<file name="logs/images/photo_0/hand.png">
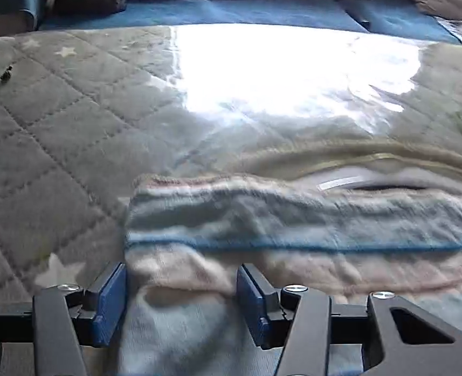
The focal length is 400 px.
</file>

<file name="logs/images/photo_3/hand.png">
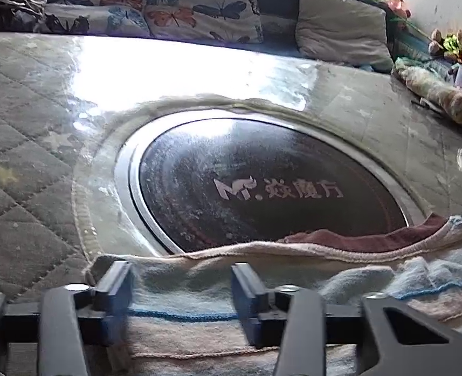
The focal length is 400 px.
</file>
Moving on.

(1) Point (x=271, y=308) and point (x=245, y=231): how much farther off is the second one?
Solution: 16.3 centimetres.
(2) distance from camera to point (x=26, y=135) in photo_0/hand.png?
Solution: 24.4 centimetres.
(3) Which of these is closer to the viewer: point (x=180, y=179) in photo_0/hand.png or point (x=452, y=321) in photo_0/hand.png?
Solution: Point (x=452, y=321) in photo_0/hand.png.
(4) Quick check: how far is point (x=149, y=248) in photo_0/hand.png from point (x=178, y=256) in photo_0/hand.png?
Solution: 1.4 centimetres.
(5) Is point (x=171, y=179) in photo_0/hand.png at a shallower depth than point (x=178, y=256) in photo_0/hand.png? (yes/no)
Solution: No.
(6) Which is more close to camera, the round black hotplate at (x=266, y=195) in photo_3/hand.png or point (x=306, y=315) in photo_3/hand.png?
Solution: Point (x=306, y=315) in photo_3/hand.png.
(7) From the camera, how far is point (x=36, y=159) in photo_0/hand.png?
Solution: 22.7 centimetres.
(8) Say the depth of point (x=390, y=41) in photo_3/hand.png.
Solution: 227.5 centimetres.
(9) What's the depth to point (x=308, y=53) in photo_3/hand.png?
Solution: 198.6 centimetres.
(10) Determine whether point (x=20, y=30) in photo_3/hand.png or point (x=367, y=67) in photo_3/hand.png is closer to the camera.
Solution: Point (x=20, y=30) in photo_3/hand.png.
